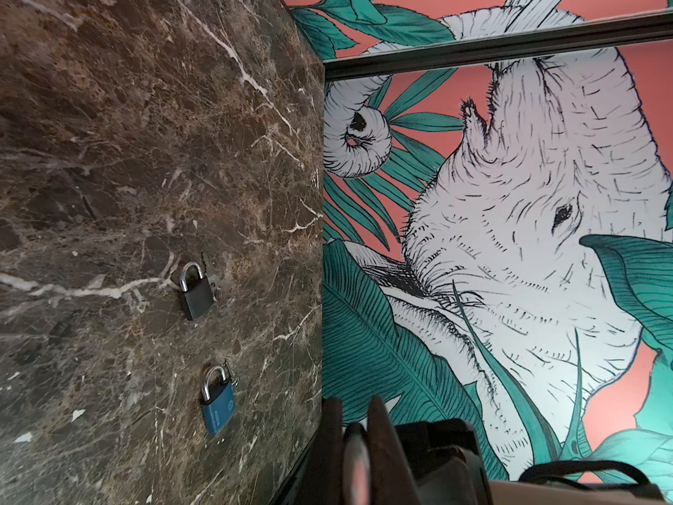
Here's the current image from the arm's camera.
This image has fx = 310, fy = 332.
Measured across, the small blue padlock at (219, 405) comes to 3.5 centimetres.
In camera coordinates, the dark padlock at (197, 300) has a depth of 30.3 centimetres.
